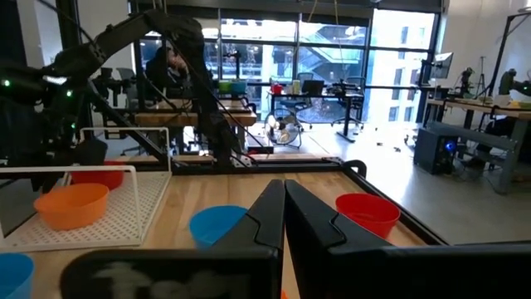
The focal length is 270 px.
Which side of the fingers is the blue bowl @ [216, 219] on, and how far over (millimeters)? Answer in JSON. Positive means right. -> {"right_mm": -97}
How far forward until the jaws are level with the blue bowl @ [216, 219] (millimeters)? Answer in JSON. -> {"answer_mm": 317}
